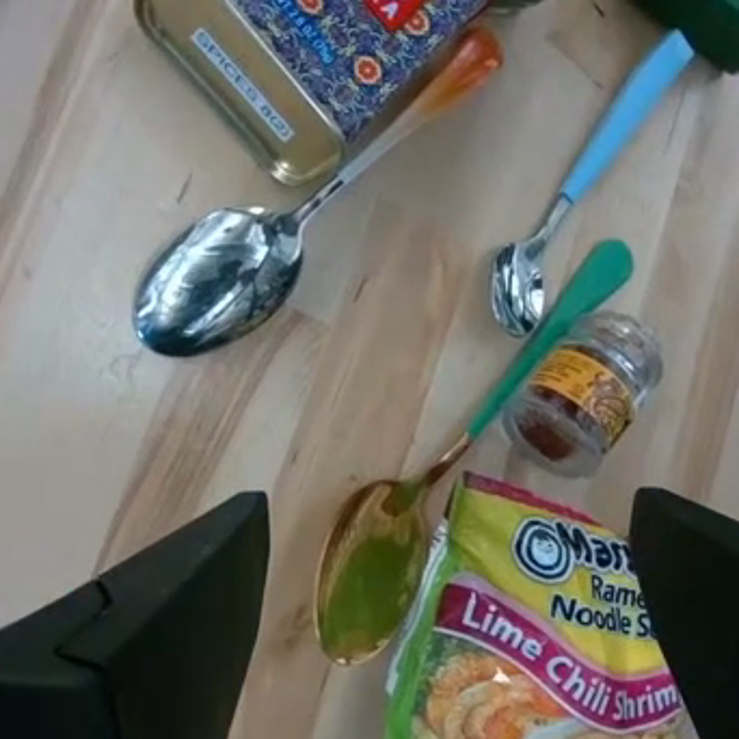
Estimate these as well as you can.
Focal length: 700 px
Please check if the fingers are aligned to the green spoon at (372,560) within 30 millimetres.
no
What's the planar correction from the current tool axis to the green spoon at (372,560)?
16 millimetres to the left and 69 millimetres down
